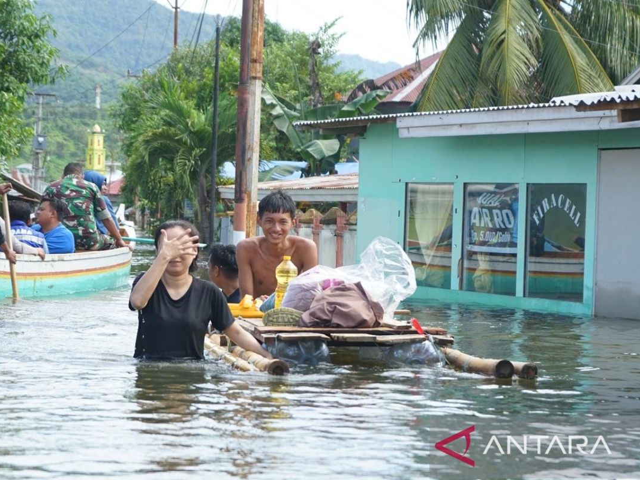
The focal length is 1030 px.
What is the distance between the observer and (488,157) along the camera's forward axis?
17329 millimetres

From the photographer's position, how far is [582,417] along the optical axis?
6.74 meters

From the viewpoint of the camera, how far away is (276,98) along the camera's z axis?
3416 cm

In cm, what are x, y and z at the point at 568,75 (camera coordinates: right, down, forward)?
(568, -375, 2347)

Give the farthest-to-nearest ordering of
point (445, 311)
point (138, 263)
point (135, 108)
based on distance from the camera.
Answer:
point (135, 108) → point (138, 263) → point (445, 311)

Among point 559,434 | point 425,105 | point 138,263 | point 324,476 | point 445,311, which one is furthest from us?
point 138,263

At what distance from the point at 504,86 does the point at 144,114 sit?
2981 centimetres

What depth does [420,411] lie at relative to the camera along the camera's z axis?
6762 millimetres

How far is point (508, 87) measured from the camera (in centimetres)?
2283

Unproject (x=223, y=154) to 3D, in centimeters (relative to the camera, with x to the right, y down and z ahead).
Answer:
(-334, -295, 3544)

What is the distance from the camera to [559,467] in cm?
528

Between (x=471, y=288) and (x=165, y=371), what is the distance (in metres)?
10.6

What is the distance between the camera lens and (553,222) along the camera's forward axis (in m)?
16.1

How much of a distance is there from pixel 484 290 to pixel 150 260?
16.8 meters

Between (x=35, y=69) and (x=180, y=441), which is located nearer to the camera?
(x=180, y=441)

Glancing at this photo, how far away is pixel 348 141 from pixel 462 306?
24563 mm

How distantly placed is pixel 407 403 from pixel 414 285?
2161 mm

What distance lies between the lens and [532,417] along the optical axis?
660 centimetres

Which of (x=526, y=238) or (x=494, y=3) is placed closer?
(x=526, y=238)

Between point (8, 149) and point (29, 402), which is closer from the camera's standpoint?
point (29, 402)

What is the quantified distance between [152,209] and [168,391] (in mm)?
51111

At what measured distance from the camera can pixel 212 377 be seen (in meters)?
7.83

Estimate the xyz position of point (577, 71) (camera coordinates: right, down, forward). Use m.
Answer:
(5.80, -3.80, 23.11)
